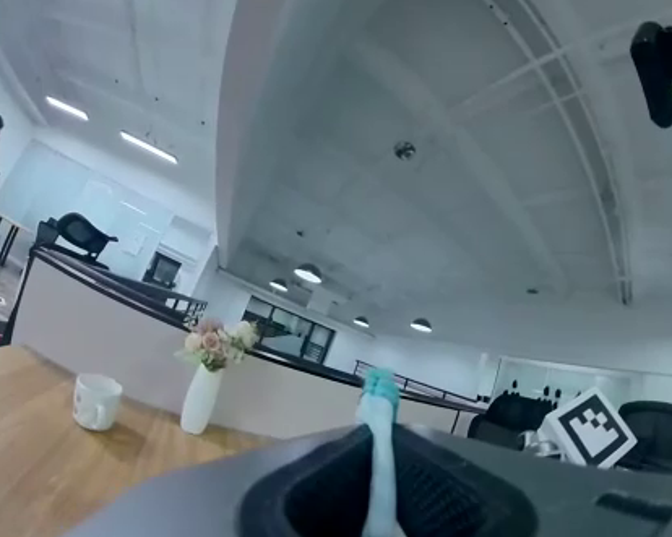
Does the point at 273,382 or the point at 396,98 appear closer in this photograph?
the point at 273,382

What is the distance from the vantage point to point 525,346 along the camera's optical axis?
3.877 m

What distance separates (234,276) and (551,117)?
6.645m

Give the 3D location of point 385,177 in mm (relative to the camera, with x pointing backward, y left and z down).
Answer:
(-3259, -649, -1260)

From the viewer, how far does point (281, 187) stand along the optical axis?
426.0cm

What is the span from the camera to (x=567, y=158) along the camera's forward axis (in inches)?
69.80

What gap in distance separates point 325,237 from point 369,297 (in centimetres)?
216.0

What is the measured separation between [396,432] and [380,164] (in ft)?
11.123

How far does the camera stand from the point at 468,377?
187.48 inches

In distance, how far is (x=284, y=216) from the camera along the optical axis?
5051 mm

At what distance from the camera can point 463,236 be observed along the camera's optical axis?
139.74 inches

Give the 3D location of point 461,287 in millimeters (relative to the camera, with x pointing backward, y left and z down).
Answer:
(-4947, -2773, 385)

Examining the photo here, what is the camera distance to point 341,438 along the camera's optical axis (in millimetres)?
85

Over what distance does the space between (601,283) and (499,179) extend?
9.262 ft

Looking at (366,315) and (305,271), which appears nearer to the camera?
(305,271)

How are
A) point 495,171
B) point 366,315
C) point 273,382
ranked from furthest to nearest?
point 366,315 → point 495,171 → point 273,382

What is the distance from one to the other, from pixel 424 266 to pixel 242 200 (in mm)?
3523

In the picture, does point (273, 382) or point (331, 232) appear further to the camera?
point (331, 232)

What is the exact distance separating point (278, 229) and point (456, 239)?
3.769 metres

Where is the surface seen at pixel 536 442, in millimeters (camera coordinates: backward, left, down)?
(-137, -173, 150)

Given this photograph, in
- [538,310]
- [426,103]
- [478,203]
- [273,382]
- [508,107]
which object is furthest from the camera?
[538,310]

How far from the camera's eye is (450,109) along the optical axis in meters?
2.092

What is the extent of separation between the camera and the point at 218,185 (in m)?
2.422
